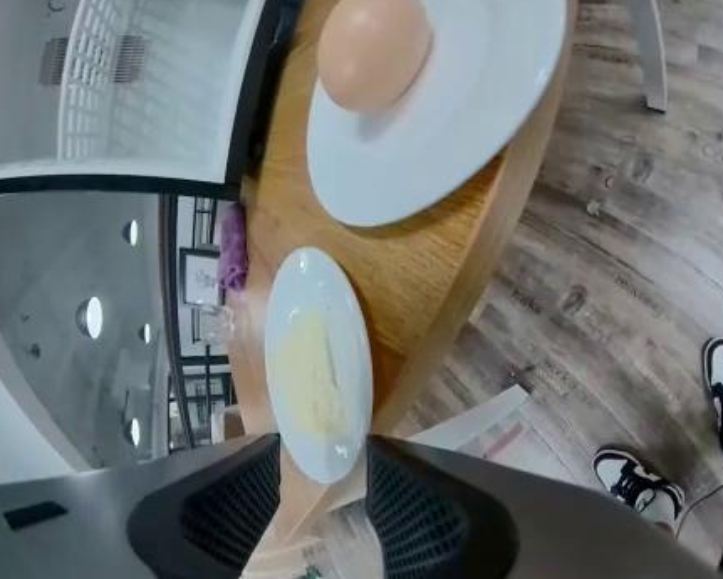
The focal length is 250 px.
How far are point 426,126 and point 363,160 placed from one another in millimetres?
39

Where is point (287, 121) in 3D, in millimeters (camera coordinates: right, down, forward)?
(-69, -173, 231)

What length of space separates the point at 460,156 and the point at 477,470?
96 millimetres

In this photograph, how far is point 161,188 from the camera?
0.234m

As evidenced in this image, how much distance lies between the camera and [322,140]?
0.149m

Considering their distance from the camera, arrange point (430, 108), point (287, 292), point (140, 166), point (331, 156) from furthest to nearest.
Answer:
point (140, 166)
point (287, 292)
point (331, 156)
point (430, 108)

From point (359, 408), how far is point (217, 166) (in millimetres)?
307

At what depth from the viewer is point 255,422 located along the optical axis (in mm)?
319

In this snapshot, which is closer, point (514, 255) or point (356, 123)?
point (356, 123)

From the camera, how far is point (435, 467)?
0.223ft

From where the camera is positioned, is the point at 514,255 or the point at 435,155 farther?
the point at 514,255

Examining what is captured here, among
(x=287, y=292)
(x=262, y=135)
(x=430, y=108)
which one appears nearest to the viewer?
(x=430, y=108)

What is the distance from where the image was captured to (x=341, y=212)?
12.9 centimetres

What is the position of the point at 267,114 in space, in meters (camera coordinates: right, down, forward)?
(-0.116, -0.237, 0.294)

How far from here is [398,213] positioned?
0.096 meters

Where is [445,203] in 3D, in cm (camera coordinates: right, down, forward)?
(3.1, -3.1, 9.1)

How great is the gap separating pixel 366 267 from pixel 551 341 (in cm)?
84.8

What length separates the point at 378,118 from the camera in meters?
0.113

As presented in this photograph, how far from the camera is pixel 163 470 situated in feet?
0.156

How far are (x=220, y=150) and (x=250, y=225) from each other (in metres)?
0.113

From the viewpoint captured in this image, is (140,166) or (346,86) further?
(140,166)

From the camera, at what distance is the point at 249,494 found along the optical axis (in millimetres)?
63

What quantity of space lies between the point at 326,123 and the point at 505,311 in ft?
2.909
